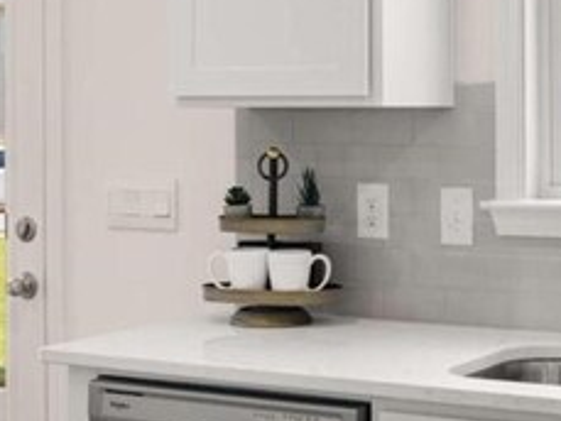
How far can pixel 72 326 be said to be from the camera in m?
3.74

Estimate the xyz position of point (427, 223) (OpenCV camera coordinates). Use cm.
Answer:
(31, 3, 317)

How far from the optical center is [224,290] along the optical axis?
3.13 meters

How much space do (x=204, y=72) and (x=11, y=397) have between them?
1.18 meters

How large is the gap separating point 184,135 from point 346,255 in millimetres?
515

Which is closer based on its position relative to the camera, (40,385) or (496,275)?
(496,275)

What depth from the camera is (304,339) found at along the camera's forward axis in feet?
9.76

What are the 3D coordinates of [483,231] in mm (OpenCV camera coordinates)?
(422, 44, 3100)

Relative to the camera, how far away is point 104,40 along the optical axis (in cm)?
363

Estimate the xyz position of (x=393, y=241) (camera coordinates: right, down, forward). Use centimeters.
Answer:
(24, 7, 322)

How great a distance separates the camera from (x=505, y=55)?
3.03 metres

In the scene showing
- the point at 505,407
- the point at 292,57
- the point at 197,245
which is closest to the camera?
the point at 505,407

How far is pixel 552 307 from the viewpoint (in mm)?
3022

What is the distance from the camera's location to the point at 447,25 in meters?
3.10

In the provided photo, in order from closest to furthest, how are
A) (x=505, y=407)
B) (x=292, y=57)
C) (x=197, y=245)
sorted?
(x=505, y=407) → (x=292, y=57) → (x=197, y=245)

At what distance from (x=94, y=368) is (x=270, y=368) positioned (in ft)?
1.26

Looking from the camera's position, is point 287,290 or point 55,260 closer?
point 287,290

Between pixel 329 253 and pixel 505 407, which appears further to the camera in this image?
pixel 329 253

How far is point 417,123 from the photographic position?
3174mm

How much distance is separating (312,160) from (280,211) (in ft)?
0.45

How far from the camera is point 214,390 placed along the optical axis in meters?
2.74

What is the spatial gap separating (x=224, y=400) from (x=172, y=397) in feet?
0.37

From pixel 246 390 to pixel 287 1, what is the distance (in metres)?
0.79
